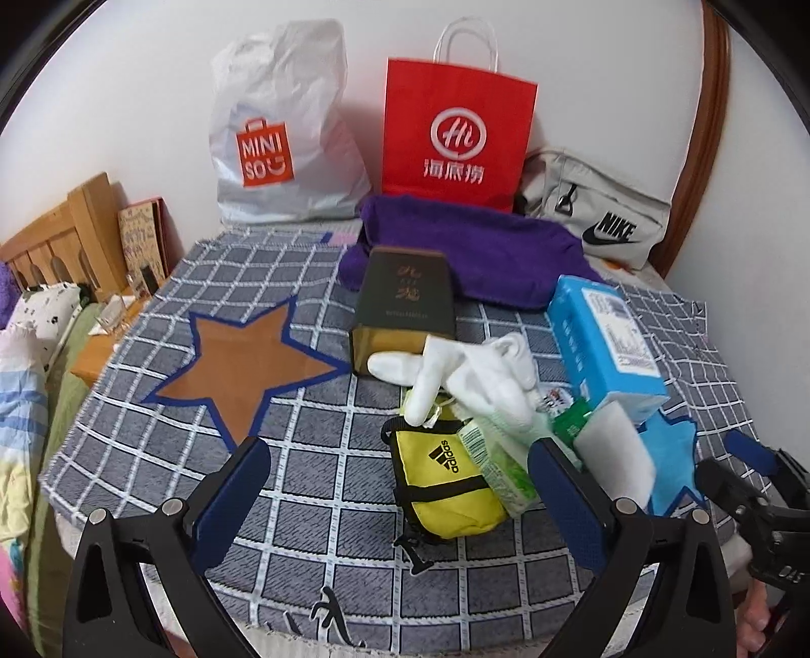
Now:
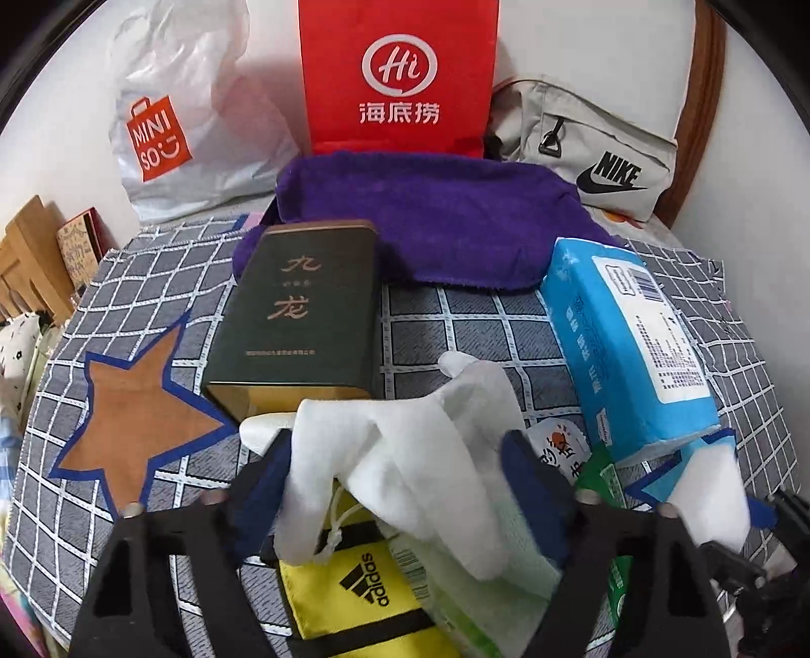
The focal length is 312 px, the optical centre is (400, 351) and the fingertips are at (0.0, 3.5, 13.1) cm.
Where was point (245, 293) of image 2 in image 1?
[374, 282]
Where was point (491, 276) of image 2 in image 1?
[514, 298]
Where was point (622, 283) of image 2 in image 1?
[600, 305]
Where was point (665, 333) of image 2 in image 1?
[628, 337]
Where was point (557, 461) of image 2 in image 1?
[554, 404]
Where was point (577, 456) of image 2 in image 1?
[566, 404]
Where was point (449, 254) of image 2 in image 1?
[486, 281]
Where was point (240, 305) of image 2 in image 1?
[372, 287]
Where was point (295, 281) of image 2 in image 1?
[408, 280]
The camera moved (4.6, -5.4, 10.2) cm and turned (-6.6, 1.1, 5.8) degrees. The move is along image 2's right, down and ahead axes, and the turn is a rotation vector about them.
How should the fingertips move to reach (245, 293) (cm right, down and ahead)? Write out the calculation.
Same point in image 1: (374, 282)
Lens distortion: too large to triangulate
Depth by eye ≈ 14.3 cm
Right of the camera ≈ -7.9 cm
Down from the camera ≈ -3.0 cm
From the fingertips = (right, down, depth) − fingertips = (-7.9, -3.0, 14.3) − (0.0, 3.5, 13.1) = (-7.9, -6.5, 1.2) cm
Between the fingers? no
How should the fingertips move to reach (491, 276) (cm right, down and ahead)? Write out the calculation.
Same point in image 1: (514, 298)
Lens distortion: too large to triangulate
Depth by eye ≈ 21.6 cm
Right of the camera ≈ 6.6 cm
Down from the camera ≈ -5.5 cm
From the fingertips = (right, down, depth) − fingertips = (6.6, -5.5, 21.6) − (0.0, 3.5, 13.1) = (6.6, -9.0, 8.5) cm
Between the fingers? no
